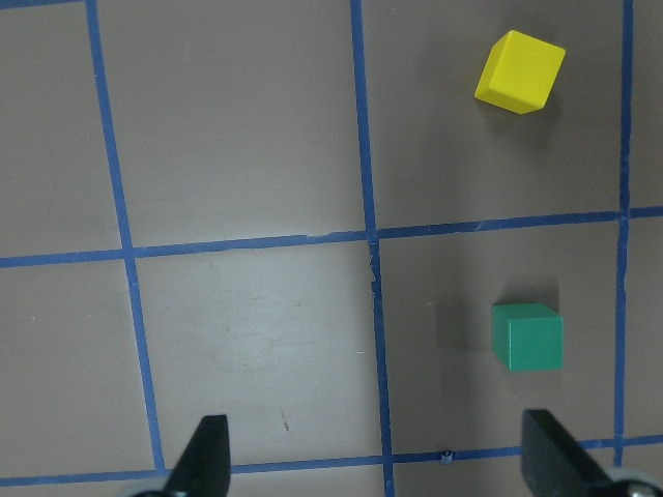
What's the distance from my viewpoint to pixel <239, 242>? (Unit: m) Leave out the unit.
0.470
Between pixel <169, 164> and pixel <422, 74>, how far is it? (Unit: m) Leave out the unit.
0.252
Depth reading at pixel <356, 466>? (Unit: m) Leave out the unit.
0.509
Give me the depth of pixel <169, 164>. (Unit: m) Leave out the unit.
0.459
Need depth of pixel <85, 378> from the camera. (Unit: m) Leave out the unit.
0.496
